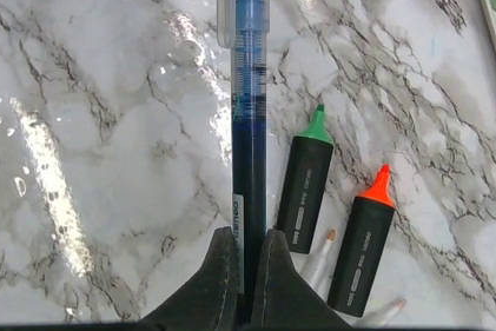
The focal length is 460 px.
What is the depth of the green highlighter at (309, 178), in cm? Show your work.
True size ≈ 2.6 cm
Endpoints: (286, 174), (325, 182)
Size in the image = √((325 - 286)² + (182 - 174)²) = 40 px
Distance from the camera = focal length × true size / size in the image = 460 × 2.6 / 40 = 29.9 cm
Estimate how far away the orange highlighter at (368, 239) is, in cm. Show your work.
True size ≈ 2.6 cm
Endpoints: (344, 233), (384, 244)
Size in the image = √((384 - 344)² + (244 - 233)²) = 41 px
Distance from the camera = focal length × true size / size in the image = 460 × 2.6 / 41 = 29.2 cm
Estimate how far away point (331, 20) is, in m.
0.336
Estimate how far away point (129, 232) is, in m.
0.289
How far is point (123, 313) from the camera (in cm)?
27.9
